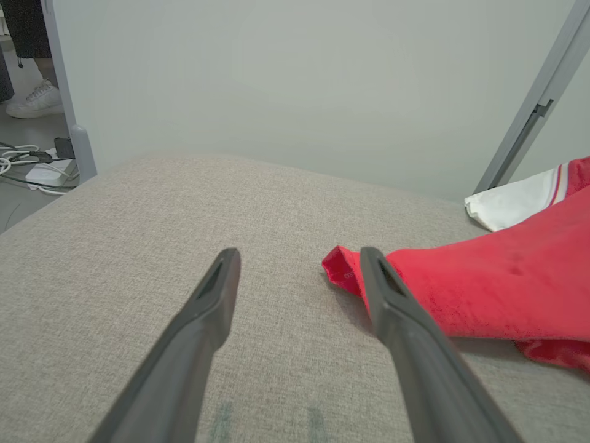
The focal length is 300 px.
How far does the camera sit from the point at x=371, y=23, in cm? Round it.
Approx. 55 cm.
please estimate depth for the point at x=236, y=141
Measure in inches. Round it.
Approx. 28 in.
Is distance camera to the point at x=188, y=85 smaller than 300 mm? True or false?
False.
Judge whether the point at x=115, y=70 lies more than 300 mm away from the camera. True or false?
True.
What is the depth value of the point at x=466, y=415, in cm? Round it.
Approx. 5 cm.
